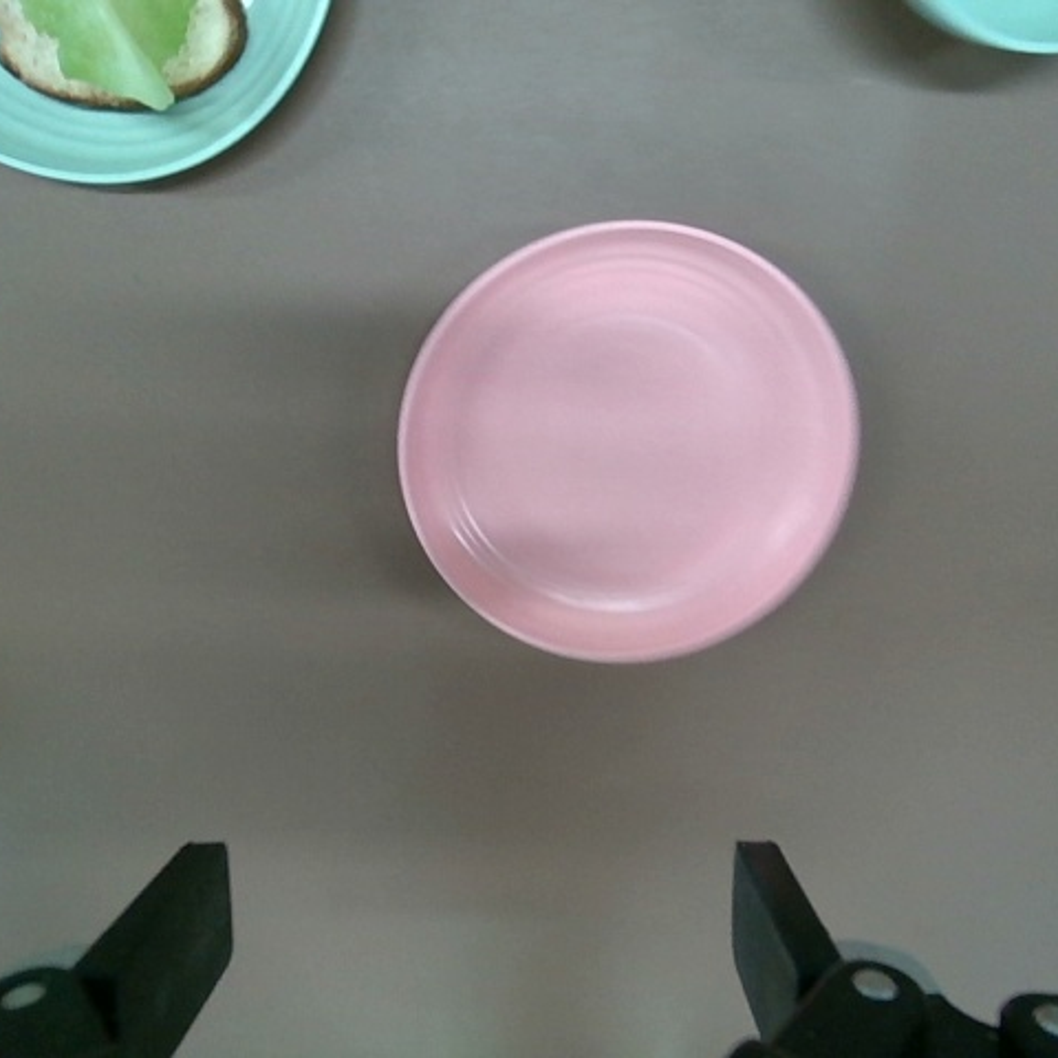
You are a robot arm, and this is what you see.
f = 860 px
How wide does the pink plate at pixel x=631, y=437 measure, in cm? Just the number.

19.9

